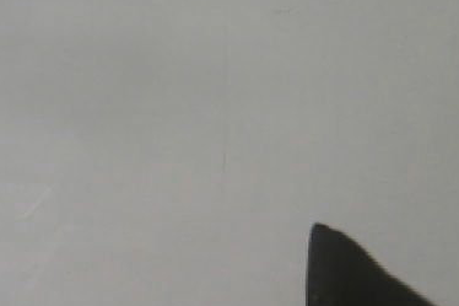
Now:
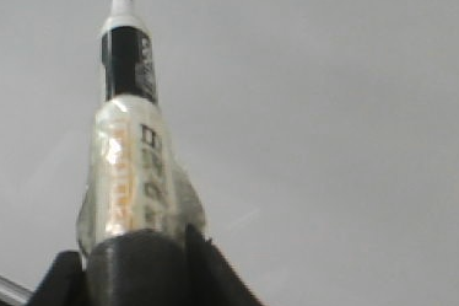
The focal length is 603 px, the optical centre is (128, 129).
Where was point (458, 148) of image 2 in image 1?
[78, 77]
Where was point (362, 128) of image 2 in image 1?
[10, 81]
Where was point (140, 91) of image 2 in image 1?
moved
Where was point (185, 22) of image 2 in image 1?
out of view
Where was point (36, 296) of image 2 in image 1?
on the gripper
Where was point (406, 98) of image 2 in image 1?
[31, 50]
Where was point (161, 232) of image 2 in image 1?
moved
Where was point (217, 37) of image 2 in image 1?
out of view
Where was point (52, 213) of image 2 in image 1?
out of view
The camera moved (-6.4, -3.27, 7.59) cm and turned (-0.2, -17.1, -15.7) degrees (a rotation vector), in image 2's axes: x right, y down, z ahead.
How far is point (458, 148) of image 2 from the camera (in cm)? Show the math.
In image 1: (78, 77)
Lens distortion: small
Without the rotation = (78, 77) rotated by (0.2, 17.1, 15.7) degrees = (275, 87)
Parallax in x = 275 − 458 = -183 px
Pixels from centre = 275 − 128 = 147 px
Depth = (focal length × move right − pixels from centre × move ahead) ÷ parallax = (603 × (-6.4) − 147 × 7.59) ÷ (-183) = (-3859.2 − 1115.73) ÷ (-183) = -4974.93 ÷ (-183) = 27.2 cm
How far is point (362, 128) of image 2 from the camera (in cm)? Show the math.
In image 1: (10, 81)
Lens distortion: small
Without the rotation = (10, 81) rotated by (0.2, 17.1, 15.7) degrees = (207, 74)
Parallax in x = 207 − 362 = -155 px
Pixels from centre = 207 − 128 = 79 px
Depth = (focal length × move right − pixels from centre × move ahead) ÷ parallax = (603 × (-6.4) − 79 × 7.59) ÷ (-155) = (-3859.2 − 599.61) ÷ (-155) = -4458.81 ÷ (-155) = 28.8 cm
